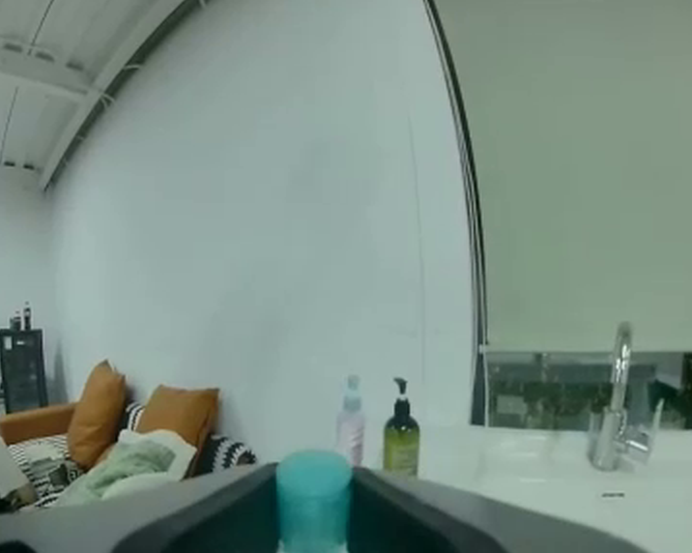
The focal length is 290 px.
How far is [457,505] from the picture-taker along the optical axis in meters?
0.07

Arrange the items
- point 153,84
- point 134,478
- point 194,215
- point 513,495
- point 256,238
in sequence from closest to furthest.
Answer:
point 513,495 → point 134,478 → point 256,238 → point 194,215 → point 153,84

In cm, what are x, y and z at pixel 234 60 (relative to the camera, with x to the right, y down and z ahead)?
(-39.8, -83.2, 95.9)

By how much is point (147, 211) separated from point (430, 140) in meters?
1.17

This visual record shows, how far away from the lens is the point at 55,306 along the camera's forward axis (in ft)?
6.60

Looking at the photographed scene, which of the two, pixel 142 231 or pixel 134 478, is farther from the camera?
pixel 142 231

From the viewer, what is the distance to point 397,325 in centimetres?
60.9

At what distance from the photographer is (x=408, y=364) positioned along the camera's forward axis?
588 mm

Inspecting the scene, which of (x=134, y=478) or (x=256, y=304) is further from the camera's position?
(x=256, y=304)

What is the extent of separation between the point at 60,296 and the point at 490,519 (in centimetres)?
310.9

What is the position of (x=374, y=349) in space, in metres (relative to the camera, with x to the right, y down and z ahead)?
(0.063, 0.158, 0.625)

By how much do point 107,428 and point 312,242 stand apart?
4.194 feet

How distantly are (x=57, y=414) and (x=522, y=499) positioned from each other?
225.0 centimetres

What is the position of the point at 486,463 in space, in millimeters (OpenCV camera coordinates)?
(263, 328, 438)

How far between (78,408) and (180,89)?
1.59 metres

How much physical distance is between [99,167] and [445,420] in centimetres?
236.2

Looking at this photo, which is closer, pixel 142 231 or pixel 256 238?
pixel 256 238

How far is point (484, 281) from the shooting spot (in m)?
0.70

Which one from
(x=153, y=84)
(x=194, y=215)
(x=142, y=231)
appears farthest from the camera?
(x=153, y=84)

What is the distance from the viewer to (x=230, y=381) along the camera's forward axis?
814mm

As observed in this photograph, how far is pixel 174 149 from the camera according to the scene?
1.08 m

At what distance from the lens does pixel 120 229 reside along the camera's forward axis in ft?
4.17

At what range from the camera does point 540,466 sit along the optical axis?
1.301 ft
